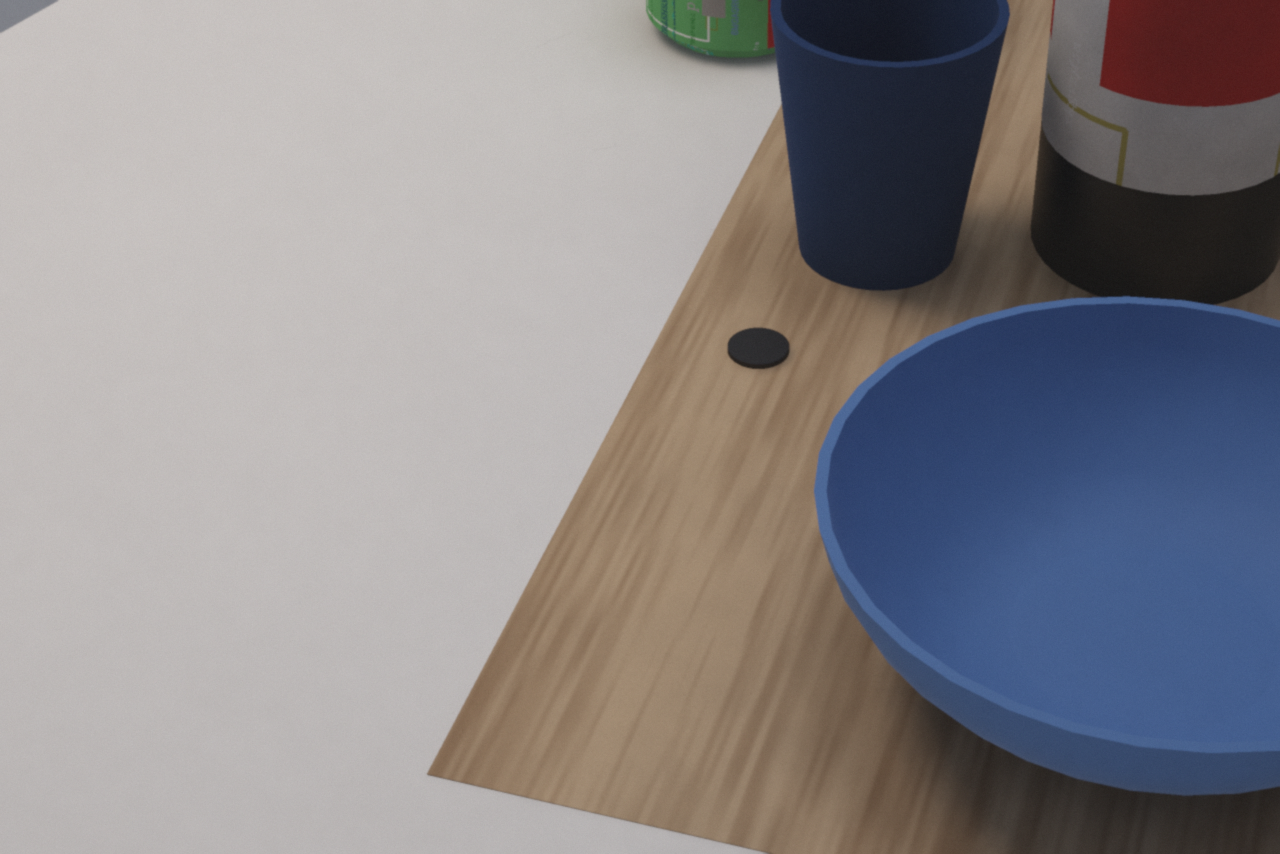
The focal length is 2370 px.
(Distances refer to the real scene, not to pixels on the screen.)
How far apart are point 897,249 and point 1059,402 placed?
9.3cm

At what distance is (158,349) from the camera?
0.696 metres

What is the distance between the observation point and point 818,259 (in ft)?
2.347

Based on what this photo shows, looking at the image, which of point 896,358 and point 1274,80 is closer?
point 896,358

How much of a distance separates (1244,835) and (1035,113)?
0.319m

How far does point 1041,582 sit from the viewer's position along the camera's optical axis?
603 mm

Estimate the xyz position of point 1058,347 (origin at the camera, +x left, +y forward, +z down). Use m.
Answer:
(-0.111, 0.626, -0.021)

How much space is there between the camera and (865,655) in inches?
23.21

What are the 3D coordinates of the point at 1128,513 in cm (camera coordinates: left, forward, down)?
(-12.8, 62.2, 2.3)

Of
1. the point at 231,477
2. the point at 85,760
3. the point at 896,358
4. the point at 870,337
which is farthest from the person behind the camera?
the point at 870,337

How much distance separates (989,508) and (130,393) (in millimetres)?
247

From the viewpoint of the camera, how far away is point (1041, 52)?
82.3 cm

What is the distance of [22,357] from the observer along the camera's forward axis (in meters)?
0.694

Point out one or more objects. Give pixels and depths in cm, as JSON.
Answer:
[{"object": "coin", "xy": [758, 348], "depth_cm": 68.7}]

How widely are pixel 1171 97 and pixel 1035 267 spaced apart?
0.080 meters

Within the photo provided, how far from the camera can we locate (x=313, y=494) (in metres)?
0.643

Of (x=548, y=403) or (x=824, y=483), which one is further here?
(x=548, y=403)

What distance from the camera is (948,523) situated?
1.999 ft
